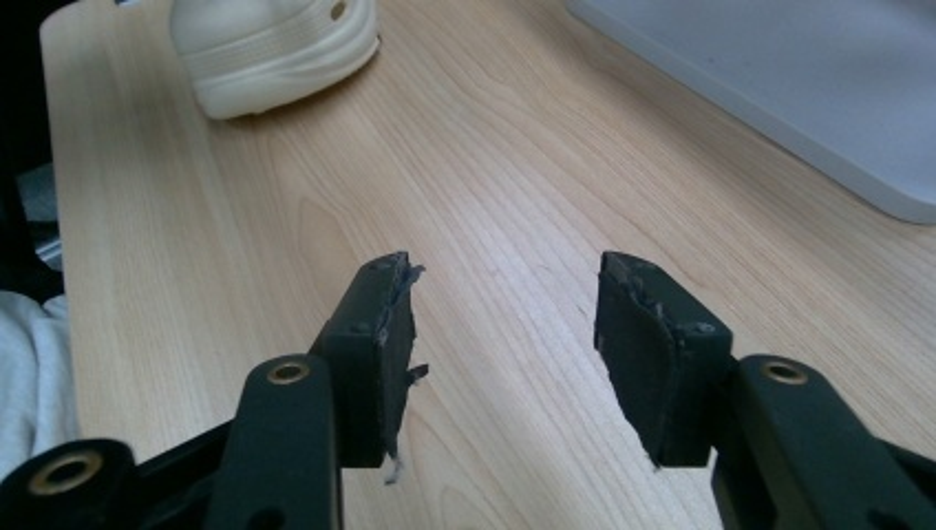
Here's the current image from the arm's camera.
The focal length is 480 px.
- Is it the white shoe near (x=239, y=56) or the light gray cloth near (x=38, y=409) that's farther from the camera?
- the white shoe
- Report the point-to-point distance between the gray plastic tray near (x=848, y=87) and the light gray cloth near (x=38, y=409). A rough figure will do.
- 397 millimeters
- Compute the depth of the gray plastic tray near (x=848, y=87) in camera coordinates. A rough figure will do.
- 228 millimeters
